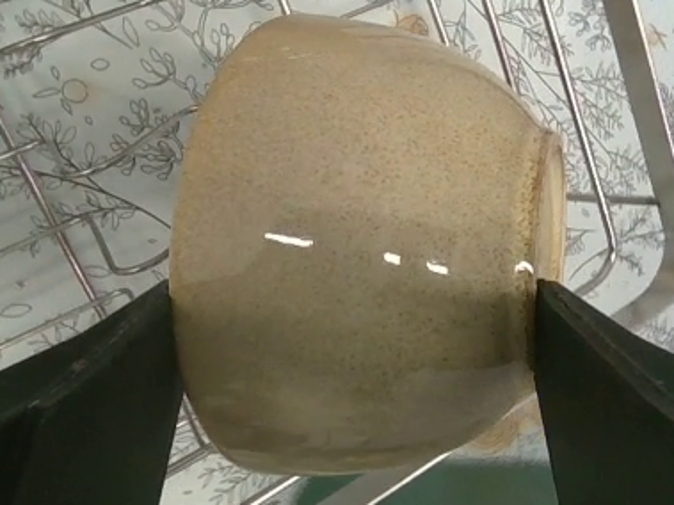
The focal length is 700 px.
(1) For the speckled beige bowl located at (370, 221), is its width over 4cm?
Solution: yes
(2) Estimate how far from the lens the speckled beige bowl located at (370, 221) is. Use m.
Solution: 0.133m
